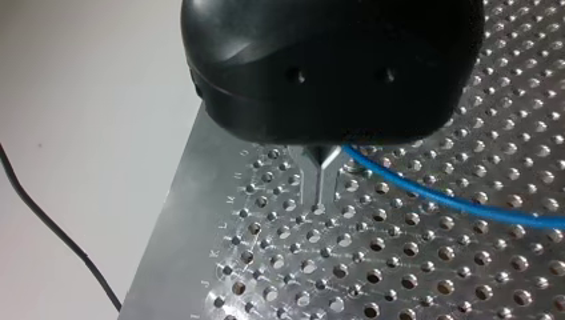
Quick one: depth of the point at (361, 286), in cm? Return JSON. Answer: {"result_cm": 24.4}
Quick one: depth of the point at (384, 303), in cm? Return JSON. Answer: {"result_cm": 23.7}
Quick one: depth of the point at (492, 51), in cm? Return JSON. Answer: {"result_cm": 32.1}
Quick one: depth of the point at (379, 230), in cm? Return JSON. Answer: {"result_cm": 26.1}
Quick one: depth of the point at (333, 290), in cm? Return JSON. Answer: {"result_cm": 24.6}
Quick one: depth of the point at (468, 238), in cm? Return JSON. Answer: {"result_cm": 24.9}
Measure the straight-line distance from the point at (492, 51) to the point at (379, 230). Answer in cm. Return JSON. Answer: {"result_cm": 17.8}
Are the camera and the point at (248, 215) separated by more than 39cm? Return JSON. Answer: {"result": false}
